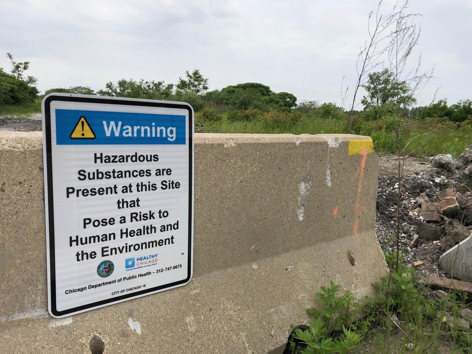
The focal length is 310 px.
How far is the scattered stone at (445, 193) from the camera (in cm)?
491.8
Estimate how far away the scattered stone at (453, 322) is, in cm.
266.6
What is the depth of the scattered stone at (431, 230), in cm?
432.4
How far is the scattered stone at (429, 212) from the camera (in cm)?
463.7
